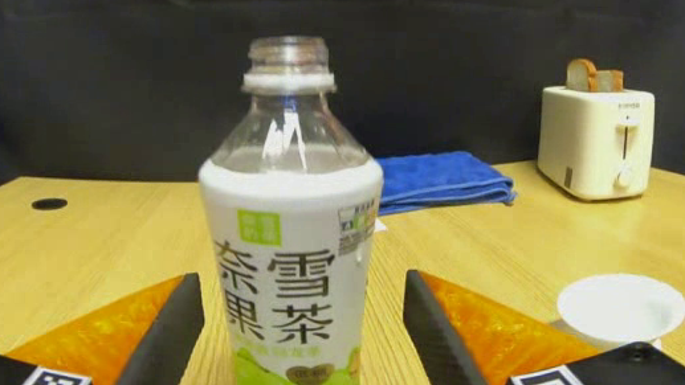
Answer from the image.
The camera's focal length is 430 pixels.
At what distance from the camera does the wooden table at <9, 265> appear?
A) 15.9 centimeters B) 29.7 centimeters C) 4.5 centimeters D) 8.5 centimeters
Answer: B)
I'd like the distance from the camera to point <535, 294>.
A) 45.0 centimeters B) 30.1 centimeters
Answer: B)
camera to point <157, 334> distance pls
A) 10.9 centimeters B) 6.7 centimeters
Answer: A)
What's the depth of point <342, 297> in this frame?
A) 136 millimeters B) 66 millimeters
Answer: A)
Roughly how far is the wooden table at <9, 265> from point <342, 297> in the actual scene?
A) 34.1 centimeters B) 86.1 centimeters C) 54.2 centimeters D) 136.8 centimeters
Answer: A)
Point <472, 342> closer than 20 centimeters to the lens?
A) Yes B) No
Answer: A)
